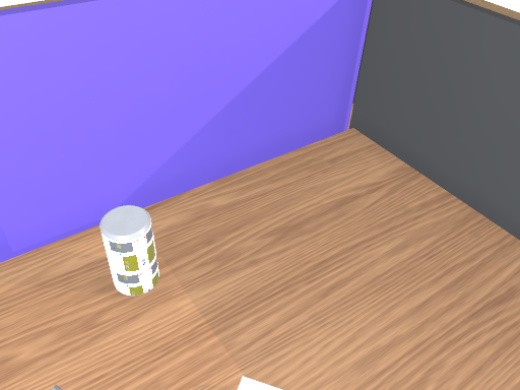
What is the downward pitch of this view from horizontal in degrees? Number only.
41

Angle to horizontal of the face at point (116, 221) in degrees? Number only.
0

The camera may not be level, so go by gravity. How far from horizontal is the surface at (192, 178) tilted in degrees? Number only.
90

